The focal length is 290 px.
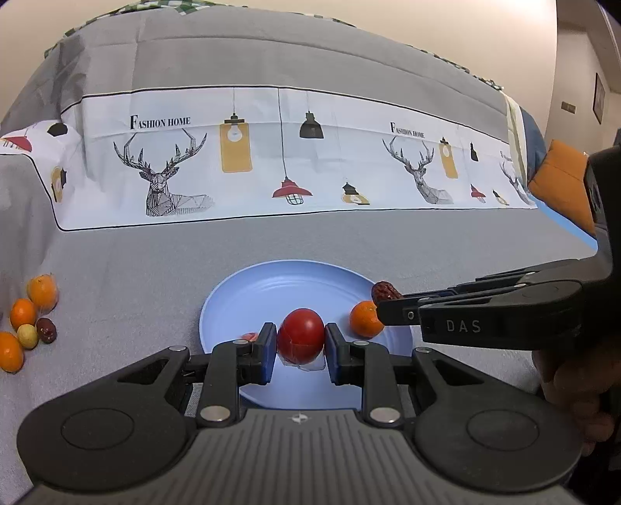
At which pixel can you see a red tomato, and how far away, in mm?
(301,335), 140 mm

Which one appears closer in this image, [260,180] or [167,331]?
[167,331]

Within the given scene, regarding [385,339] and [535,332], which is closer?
[535,332]

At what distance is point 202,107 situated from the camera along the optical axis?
500mm

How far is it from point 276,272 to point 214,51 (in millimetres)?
506

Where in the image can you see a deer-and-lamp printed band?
(272, 155)

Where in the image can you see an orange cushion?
[563,183]

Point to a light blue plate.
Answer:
(272, 280)

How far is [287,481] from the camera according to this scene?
0.040 m

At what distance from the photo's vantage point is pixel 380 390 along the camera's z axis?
0.069 meters

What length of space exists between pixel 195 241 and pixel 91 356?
223mm

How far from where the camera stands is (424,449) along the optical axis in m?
0.045

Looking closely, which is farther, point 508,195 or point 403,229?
point 508,195

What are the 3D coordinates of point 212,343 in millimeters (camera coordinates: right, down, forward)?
(-78, 73, 233)

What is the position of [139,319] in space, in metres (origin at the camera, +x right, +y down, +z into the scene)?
(-0.165, 0.061, 0.253)

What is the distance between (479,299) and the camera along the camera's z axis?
0.391 ft

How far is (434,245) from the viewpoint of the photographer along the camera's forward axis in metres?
0.470

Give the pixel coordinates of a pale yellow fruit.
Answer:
(27, 336)

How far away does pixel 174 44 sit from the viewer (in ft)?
1.426

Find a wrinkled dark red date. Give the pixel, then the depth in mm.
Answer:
(382, 291), 216 mm

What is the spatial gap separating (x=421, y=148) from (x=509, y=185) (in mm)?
506

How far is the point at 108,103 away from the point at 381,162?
2.062ft

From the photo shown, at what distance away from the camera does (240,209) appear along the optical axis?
48.8 cm
